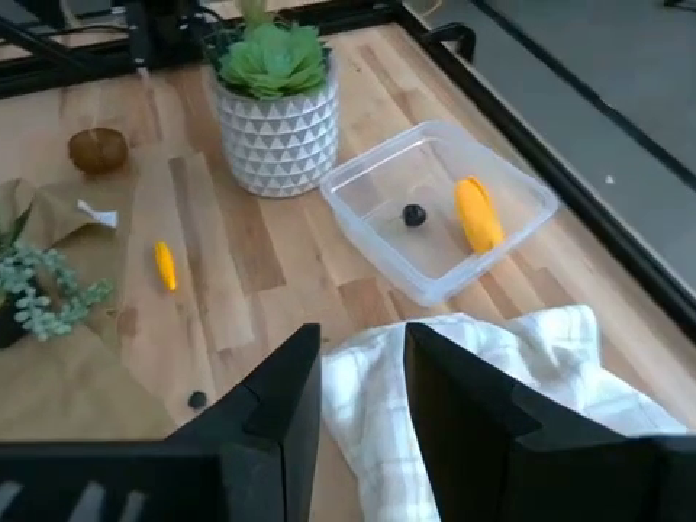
Prompt: Looking at this frame, should the TCP go left to align with the cloth near column 544, row 347?
Response: Nope

Prompt: how far forward must the claw go to be level with the cloth near column 544, row 347
Use millimetres.
Response: 233 mm

Prompt: My hand camera: how far up or down to the cloth near column 544, row 347 from my aim (millimetres)?
Response: 141 mm down

